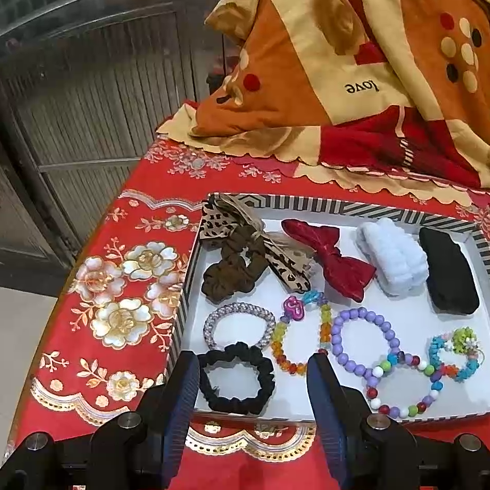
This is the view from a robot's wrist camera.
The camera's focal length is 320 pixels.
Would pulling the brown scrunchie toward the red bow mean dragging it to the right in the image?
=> yes
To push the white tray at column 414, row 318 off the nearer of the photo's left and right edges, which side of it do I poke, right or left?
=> left
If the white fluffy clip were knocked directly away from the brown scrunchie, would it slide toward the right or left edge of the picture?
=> right
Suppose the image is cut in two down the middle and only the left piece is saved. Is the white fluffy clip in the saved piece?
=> no
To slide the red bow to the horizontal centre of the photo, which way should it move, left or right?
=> left
